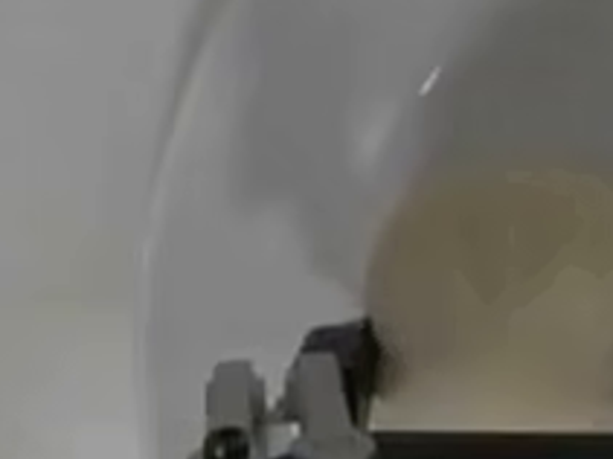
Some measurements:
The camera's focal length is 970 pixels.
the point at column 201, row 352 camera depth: 0.249 metres
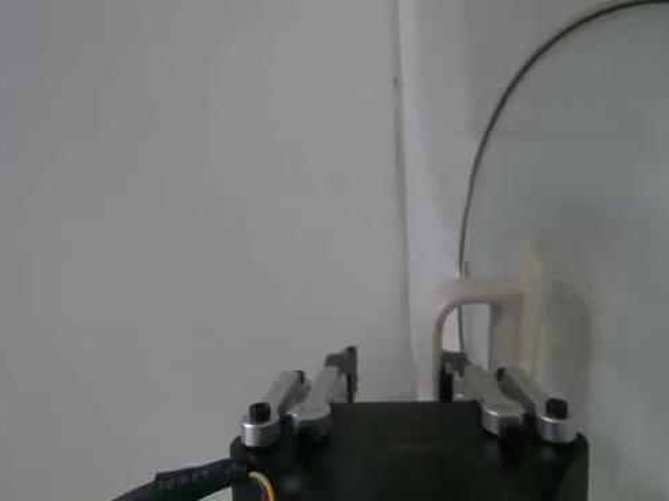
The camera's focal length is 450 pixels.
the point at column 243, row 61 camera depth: 0.478 metres
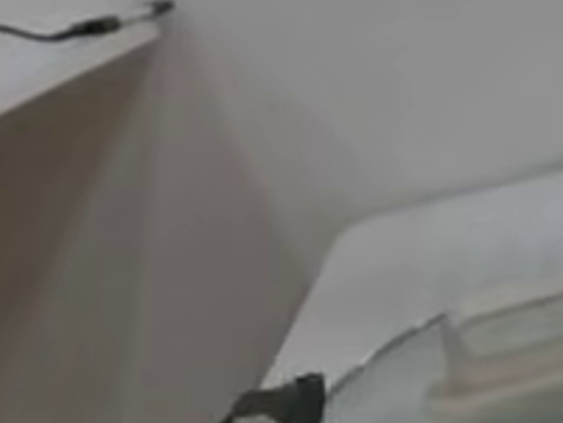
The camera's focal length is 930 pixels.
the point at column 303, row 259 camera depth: 0.845 metres
